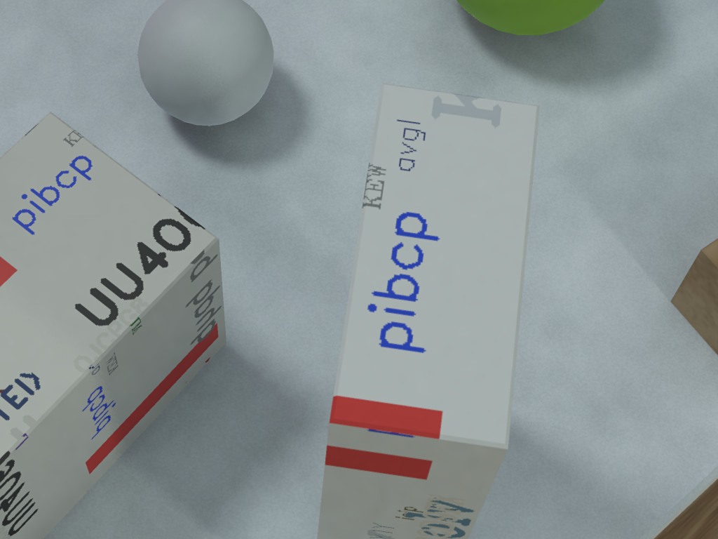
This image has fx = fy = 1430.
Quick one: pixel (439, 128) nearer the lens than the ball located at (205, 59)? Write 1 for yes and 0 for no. 1
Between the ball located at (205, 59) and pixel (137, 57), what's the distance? 6.0 cm
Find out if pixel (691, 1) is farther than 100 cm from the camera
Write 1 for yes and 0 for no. 0
